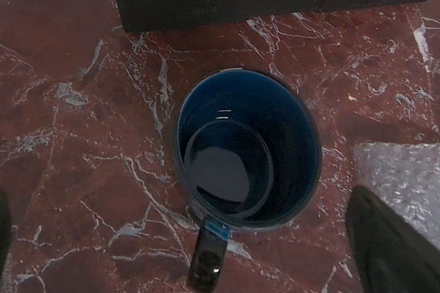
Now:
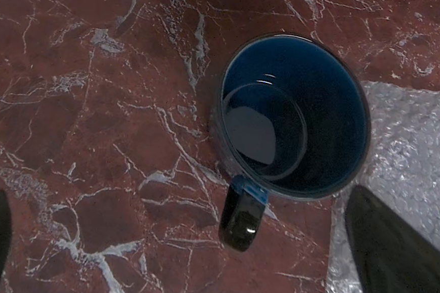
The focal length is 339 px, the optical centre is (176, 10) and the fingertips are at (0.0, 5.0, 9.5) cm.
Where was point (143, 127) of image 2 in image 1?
[110, 179]
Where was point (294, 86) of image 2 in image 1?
[252, 118]
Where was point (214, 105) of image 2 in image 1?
[173, 148]
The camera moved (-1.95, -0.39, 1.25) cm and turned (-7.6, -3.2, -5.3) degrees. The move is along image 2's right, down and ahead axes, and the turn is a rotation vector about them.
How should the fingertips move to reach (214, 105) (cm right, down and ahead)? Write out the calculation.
In image 1: (173, 148)
Lens distortion: small
With the camera's turn undone = (173, 148) rotated by (7.6, 3.2, 5.3) degrees = (181, 98)
Parallax in x = 181 - 214 = -33 px
Pixels from centre = 181 - 176 = 5 px
Depth = (focal length * move right - pixels from centre * move ahead) / parallax = (339 * (-1.95) - 5 * 1.25) / (-33) = (-661.05 - 6.25) / (-33) = -667.3 / (-33) = 20.2 cm
Right of the camera ~ 2.3 cm
Down from the camera ~ 5.3 cm
From the fingertips = (right, down, depth) - fingertips = (2.3, 5.3, 20.2) - (0.0, 5.0, 9.5) = (2.3, 0.3, 10.7) cm
Between the fingers? no
